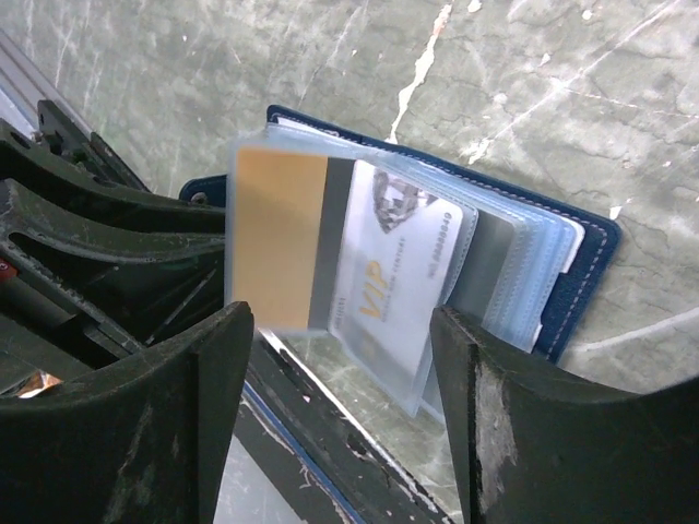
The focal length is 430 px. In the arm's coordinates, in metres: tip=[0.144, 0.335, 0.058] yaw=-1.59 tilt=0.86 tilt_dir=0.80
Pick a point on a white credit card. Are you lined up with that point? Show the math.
White credit card: pixel (401, 229)
Where the gripper would land, going straight down: (382, 290)
Gap right in the picture ≈ 0.009 m
Gap up in the picture ≈ 0.025 m
Picture right, in the arm's axes = (cos(yaw), sin(yaw)) = (cos(-1.59), sin(-1.59)) = (-0.019, -1.000)
Picture up, in the arm's axes = (-sin(yaw), cos(yaw)) = (1.000, -0.019)
Move = gap right × picture right + gap up × picture up = 0.009 × (-0.019, -1.000) + 0.025 × (1.000, -0.019) = (0.025, -0.009) m
New position = tip + move = (0.144, 0.335) + (0.025, -0.009) = (0.169, 0.326) m
Distance to move = √(0.025² + (-0.009)²) = 0.027 m
Lined up (within 0.02 m)? 0.027 ≥ 0.02, so no
